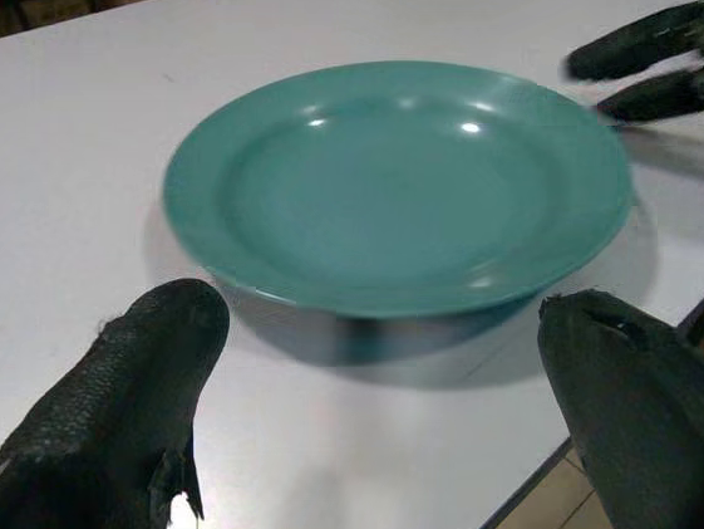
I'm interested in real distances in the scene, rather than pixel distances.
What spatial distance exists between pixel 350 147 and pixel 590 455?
23.4 cm

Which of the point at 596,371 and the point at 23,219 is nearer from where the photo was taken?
the point at 596,371

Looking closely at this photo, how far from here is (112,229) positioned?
0.268m

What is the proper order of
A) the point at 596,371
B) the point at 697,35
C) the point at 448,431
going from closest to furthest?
the point at 596,371, the point at 448,431, the point at 697,35

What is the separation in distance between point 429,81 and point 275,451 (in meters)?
0.235

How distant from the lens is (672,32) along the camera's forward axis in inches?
10.06

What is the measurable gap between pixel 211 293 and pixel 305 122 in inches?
9.10

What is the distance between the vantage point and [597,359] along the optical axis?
82 mm

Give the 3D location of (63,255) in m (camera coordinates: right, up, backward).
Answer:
(-0.148, 0.005, -0.258)

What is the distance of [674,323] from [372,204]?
0.464ft

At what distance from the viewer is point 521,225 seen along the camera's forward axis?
0.243 meters

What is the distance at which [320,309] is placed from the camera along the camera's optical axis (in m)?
0.181

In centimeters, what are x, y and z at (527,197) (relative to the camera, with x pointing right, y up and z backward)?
(8.7, 3.3, -25.5)

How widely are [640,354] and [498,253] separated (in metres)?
0.161

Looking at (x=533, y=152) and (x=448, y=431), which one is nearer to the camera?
(x=448, y=431)

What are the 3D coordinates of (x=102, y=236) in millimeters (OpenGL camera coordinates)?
(-131, 14, -264)

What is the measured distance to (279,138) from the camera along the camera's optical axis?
0.298 m

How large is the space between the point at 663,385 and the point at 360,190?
0.693ft

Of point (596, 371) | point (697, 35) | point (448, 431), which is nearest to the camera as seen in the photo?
point (596, 371)

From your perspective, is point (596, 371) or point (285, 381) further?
point (285, 381)

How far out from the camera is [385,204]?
0.855 ft

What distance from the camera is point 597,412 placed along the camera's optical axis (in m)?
0.082

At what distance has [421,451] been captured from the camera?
6.83 inches
